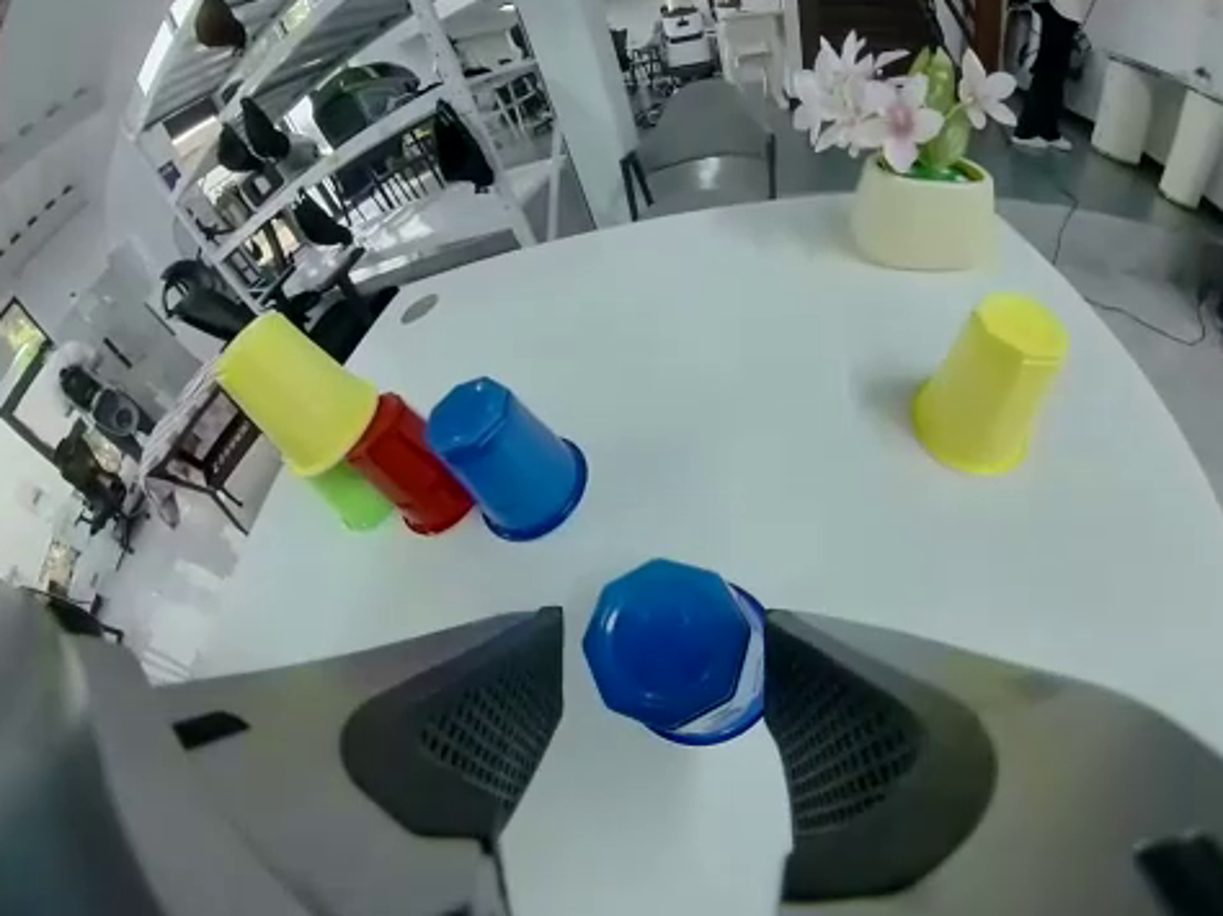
Edge to edge, the blue cup at x=522, y=476 spans 5 cm.
Relative to the camera, the blue cup at x=522, y=476 sits at a depth of 19 cm.
As the crow flies, the blue cup at x=522, y=476 to the yellow cup at x=976, y=411 is 23 cm.
